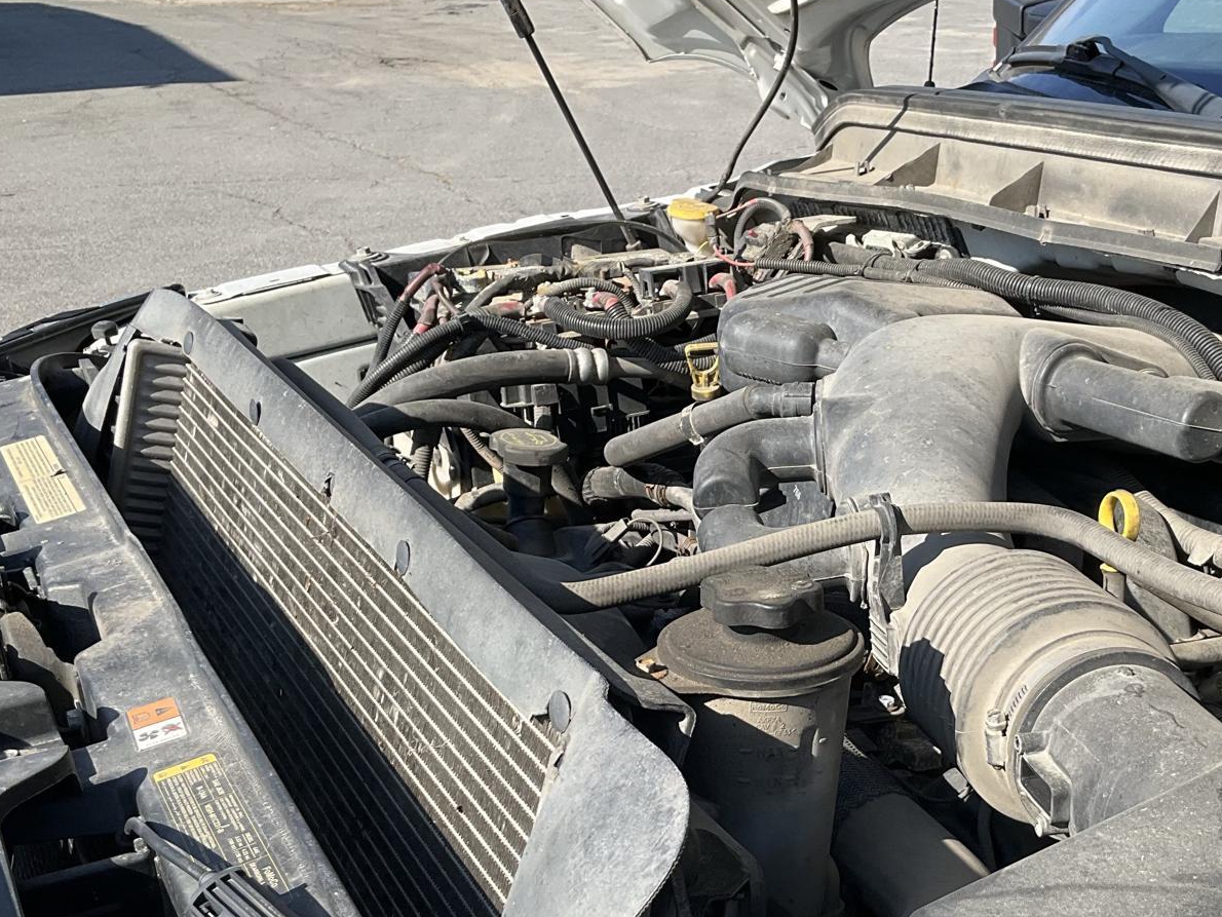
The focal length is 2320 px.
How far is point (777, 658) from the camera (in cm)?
116.4
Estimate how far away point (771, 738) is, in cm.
117.2
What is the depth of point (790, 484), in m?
1.52
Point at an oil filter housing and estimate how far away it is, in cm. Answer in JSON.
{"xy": [769, 725], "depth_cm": 117.1}
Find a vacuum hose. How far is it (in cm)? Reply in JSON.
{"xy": [710, 419], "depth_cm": 159.3}
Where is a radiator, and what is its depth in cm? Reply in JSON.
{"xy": [404, 707], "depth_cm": 117.9}
